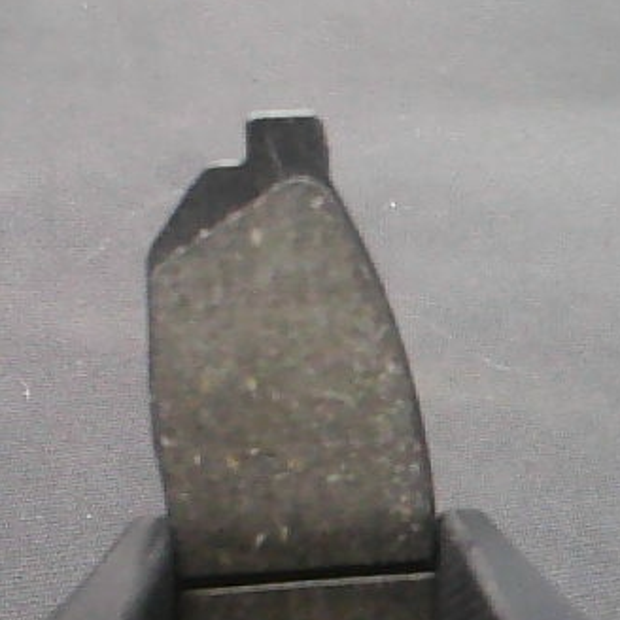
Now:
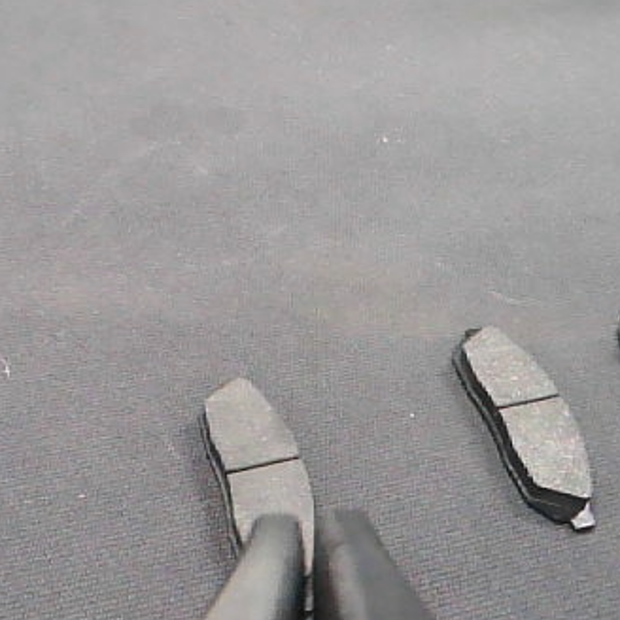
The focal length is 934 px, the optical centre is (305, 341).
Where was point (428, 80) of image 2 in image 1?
[436, 152]
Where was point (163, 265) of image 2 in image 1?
hidden
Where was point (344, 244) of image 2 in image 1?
hidden
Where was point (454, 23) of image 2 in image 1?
[465, 100]
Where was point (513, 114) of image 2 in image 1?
[513, 191]
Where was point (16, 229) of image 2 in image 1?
[43, 260]
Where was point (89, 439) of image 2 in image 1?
[100, 463]
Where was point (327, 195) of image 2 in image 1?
hidden
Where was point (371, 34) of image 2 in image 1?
[386, 104]
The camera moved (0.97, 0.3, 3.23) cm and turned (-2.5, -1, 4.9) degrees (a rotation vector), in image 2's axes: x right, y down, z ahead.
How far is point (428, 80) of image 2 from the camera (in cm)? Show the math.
In image 1: (436, 152)
Lens distortion: small
With the camera's turn undone = (436, 152) rotated by (2.5, 1, -4.9) degrees = (435, 97)
Parallax in y = 97 - 80 = 17 px
Pixels from centre = 97 - 341 = -244 px
Depth = (focal length × move down - pixels from centre × move ahead) / parallax = (934 × 0.3 - (-244) × 3.23) / 17 = (280.2 - (-788.12)) / 17 = 1068.32 / 17 = 62.8 cm
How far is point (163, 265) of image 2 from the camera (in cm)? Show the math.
In image 1: hidden, so can't triangulate
Depth ≈ 48.2 cm
